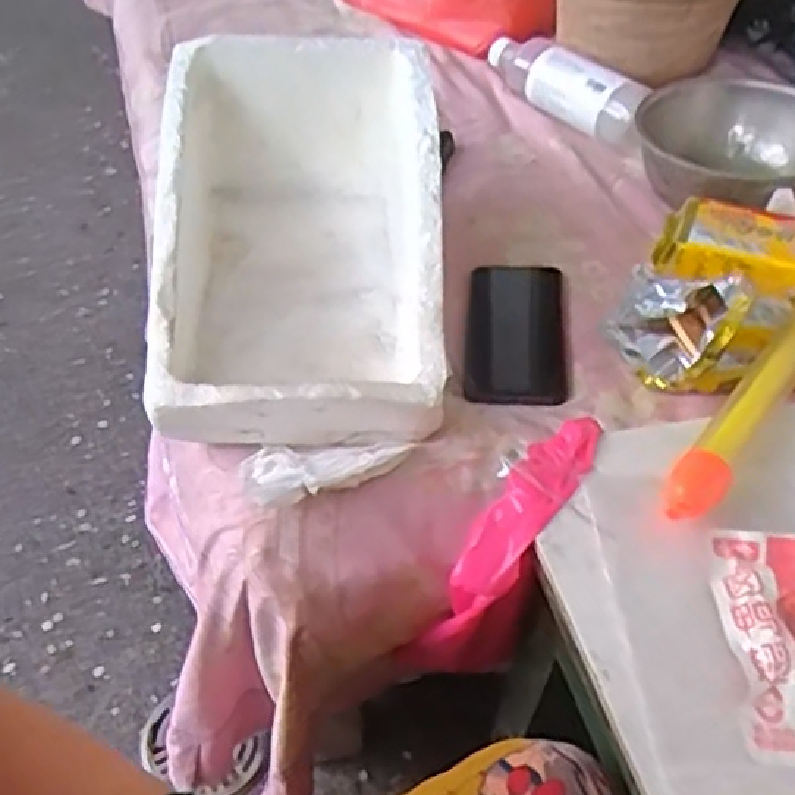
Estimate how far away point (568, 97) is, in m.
0.898
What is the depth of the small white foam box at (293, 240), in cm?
69.4
